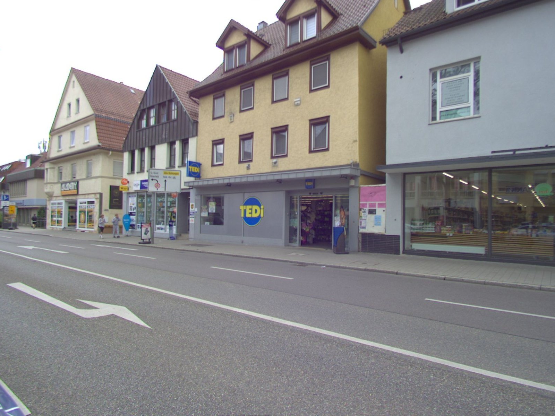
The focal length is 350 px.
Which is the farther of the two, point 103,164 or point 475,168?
point 103,164

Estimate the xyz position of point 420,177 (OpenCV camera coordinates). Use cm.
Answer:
(581, -122, 1447)

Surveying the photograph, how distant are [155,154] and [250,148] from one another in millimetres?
8678

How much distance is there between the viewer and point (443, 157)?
12.3m

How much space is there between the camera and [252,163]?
58.5 feet

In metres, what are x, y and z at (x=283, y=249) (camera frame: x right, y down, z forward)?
(0.28, 1.79, 15.58)

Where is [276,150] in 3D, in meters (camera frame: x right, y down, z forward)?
(-0.04, -2.74, 16.98)

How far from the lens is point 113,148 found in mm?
29034

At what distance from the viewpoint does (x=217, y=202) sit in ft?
70.9

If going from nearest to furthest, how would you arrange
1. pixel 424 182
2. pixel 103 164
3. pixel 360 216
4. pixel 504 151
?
pixel 504 151 < pixel 360 216 < pixel 424 182 < pixel 103 164

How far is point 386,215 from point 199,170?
448 inches

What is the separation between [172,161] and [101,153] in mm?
9836

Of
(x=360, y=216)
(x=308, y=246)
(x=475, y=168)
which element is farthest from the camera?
(x=308, y=246)

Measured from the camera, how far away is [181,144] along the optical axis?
864 inches

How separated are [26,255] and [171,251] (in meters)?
5.64

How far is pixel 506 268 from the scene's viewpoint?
10209 millimetres

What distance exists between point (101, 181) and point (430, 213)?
82.9ft

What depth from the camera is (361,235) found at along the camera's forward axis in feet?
46.0

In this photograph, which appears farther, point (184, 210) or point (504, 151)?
point (184, 210)

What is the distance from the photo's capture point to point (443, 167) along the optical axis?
11994mm

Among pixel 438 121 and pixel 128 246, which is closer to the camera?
pixel 438 121

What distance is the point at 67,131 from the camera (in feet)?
108

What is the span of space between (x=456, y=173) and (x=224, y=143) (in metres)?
11.5
